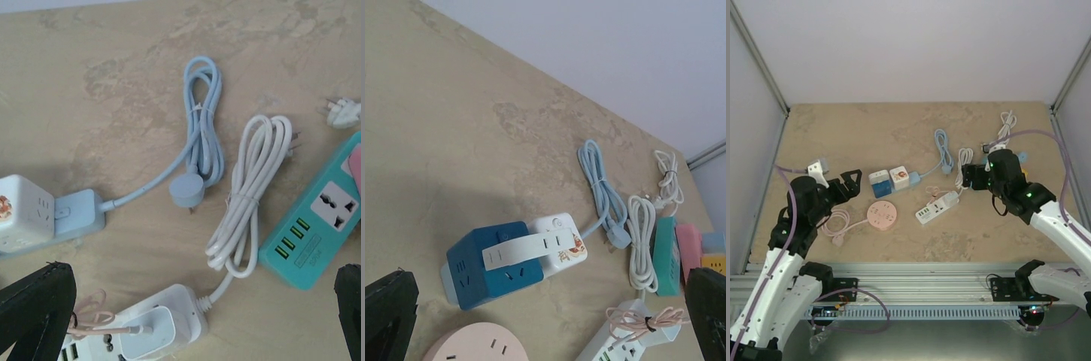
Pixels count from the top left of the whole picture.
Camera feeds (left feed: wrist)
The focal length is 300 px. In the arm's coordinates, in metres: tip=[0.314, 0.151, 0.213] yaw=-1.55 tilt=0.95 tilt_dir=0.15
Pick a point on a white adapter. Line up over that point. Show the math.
White adapter: at (145, 337)
Going straight down, the gripper lands at: (246, 315)
Gap right in the image: about -0.067 m
Gap up in the image: about -0.019 m
Image right, in the arm's axes = (cos(yaw), sin(yaw)) = (cos(-1.55), sin(-1.55)) = (0.021, -1.000)
Image up, in the arm's axes = (-sin(yaw), cos(yaw)) = (1.000, 0.021)
Move = gap right * image right + gap up * image up = -0.067 * (0.021, -1.000) + (-0.019) * (1.000, 0.021) = (-0.020, 0.067) m
Target = tip + move = (0.314, 0.151) + (-0.020, 0.067) = (0.294, 0.218) m
Distance to move = sqrt((-0.020)^2 + 0.067^2) = 0.070 m
Lined up to begin with (within 0.02 m)? 0.070 >= 0.02, so no
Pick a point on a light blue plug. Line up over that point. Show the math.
Light blue plug: at (187, 190)
Going straight down, the gripper lands at: (246, 315)
Gap right in the image: about -0.050 m
Gap up in the image: about 0.113 m
Image right, in the arm's axes = (cos(yaw), sin(yaw)) = (cos(-1.55), sin(-1.55)) = (0.021, -1.000)
Image up, in the arm's axes = (-sin(yaw), cos(yaw)) = (1.000, 0.021)
Move = gap right * image right + gap up * image up = -0.050 * (0.021, -1.000) + 0.113 * (1.000, 0.021) = (0.112, 0.052) m
Target = tip + move = (0.314, 0.151) + (0.112, 0.052) = (0.426, 0.203) m
Distance to move = sqrt(0.112^2 + 0.052^2) = 0.123 m
Lined up to begin with (within 0.02 m)? 0.123 >= 0.02, so no
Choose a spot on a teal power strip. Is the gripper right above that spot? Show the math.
Teal power strip: at (322, 219)
Going straight down, the gripper lands at: (246, 315)
Gap right in the image: about 0.074 m
Gap up in the image: about 0.073 m
Image right, in the arm's axes = (cos(yaw), sin(yaw)) = (cos(-1.55), sin(-1.55)) = (0.021, -1.000)
Image up, in the arm's axes = (-sin(yaw), cos(yaw)) = (1.000, 0.021)
Move = gap right * image right + gap up * image up = 0.074 * (0.021, -1.000) + 0.073 * (1.000, 0.021) = (0.075, -0.072) m
Target = tip + move = (0.314, 0.151) + (0.075, -0.072) = (0.389, 0.079) m
Distance to move = sqrt(0.075^2 + (-0.072)^2) = 0.104 m
Lined up (within 0.02 m)? 0.104 >= 0.02, so no
